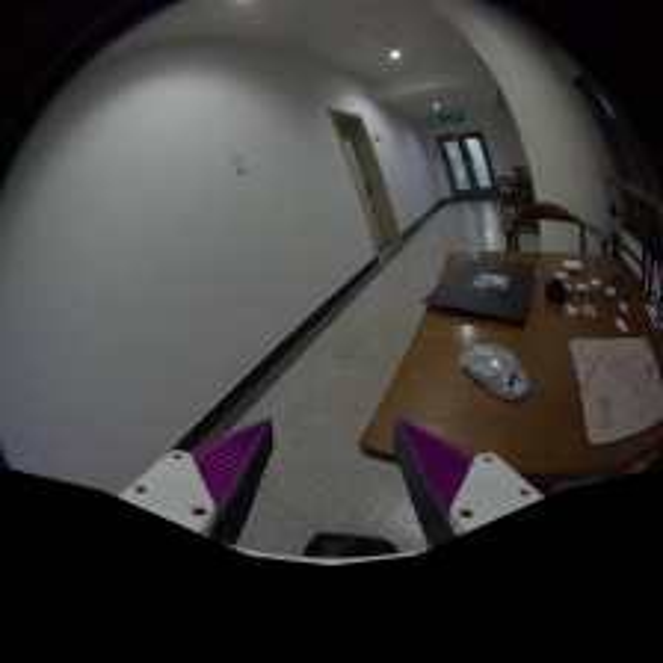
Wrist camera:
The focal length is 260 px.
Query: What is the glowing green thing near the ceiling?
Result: An exit sign
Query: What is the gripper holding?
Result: Nothing
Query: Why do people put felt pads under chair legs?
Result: They keep the chair from scratching the floor and make it quieter to move.
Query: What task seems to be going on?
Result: Unclear; perhaps approaching items on a table
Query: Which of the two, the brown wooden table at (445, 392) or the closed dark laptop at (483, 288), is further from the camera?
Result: the closed dark laptop
